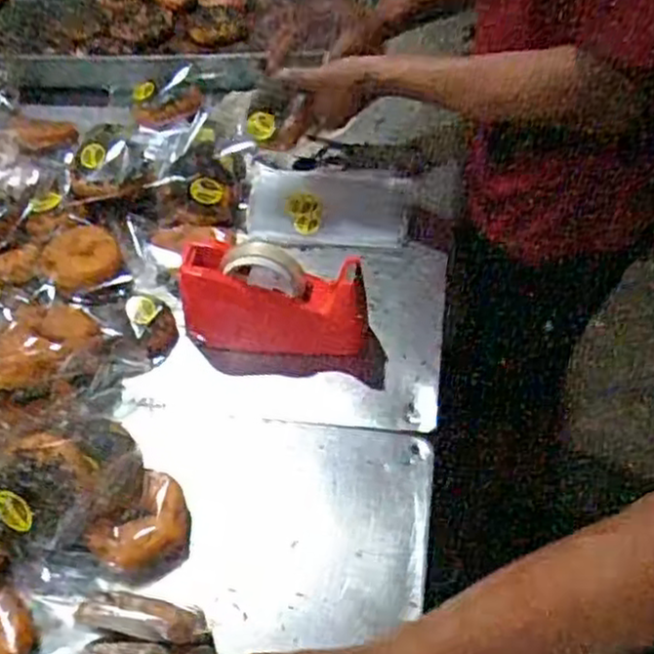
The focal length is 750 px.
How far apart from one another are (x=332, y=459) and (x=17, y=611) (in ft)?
1.073

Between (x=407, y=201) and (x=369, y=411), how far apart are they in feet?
0.999

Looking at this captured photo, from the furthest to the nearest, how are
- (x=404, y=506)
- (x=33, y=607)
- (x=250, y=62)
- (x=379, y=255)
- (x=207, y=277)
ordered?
(x=250, y=62) > (x=379, y=255) > (x=207, y=277) > (x=404, y=506) > (x=33, y=607)

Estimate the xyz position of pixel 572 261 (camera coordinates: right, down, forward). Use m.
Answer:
(0.195, -0.051, 0.619)

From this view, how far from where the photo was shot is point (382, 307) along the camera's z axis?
87.9 centimetres

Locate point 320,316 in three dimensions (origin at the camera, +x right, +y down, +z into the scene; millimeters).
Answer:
(-7, -10, 796)

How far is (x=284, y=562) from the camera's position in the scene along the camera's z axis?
67.1 centimetres

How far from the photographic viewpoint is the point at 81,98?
1.192m

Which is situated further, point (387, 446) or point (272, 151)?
point (272, 151)

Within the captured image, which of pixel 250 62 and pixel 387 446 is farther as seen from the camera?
pixel 250 62

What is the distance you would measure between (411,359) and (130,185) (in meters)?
0.408

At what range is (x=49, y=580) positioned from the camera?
642 mm

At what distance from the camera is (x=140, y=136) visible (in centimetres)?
100.2

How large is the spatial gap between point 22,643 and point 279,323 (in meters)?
0.399

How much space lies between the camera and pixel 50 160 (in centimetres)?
100.0

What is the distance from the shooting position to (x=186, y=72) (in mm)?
1146

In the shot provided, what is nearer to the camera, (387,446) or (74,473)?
(74,473)

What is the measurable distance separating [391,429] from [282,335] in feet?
0.508

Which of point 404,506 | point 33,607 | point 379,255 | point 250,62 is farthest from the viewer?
point 250,62

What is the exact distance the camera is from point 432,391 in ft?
2.547

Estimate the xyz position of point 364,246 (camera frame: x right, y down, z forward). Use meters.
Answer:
(0.045, -0.096, 0.930)

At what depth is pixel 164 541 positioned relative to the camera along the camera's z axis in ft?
2.174

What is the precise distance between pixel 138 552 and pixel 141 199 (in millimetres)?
458
